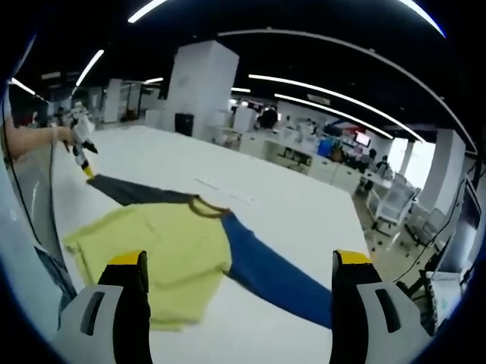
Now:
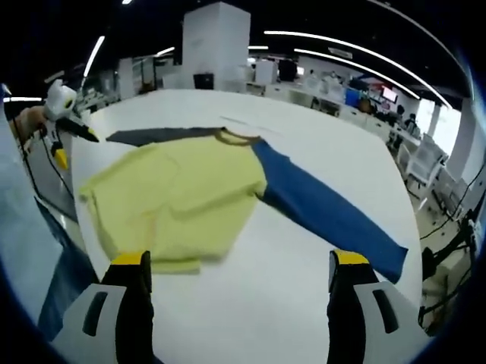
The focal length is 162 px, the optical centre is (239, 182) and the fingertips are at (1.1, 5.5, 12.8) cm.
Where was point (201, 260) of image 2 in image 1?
[179, 323]
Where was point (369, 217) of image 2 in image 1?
[322, 285]
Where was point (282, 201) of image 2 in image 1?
[245, 278]
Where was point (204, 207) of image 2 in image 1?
[179, 281]
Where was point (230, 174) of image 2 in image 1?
[201, 250]
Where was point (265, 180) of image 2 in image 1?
[230, 258]
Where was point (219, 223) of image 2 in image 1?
[193, 295]
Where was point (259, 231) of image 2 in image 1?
[225, 305]
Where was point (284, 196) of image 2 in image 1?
[247, 273]
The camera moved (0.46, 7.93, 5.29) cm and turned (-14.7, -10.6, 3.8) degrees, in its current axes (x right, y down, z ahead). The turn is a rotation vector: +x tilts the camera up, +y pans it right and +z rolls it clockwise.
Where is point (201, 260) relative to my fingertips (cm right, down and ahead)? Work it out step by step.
In image 1: (179, 323)
Lens distortion: too large to triangulate
Estimated depth: about 17.5 cm
Right of the camera: about -4.6 cm
Down from the camera: about 9.5 cm
Offset = (right, down, depth) - fingertips = (-4.6, 9.5, 17.5) - (1.1, 5.5, 12.8) = (-5.7, 4.0, 4.7) cm
Between the fingers? no
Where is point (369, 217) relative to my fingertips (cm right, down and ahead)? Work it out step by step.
In image 1: (322, 285)
Lens distortion: too large to triangulate
Estimated depth: about 23.3 cm
Right of the camera: about 25.2 cm
Down from the camera: about 6.9 cm
Offset = (right, down, depth) - fingertips = (25.2, 6.9, 23.3) - (1.1, 5.5, 12.8) = (24.1, 1.4, 10.5) cm
Between the fingers? no
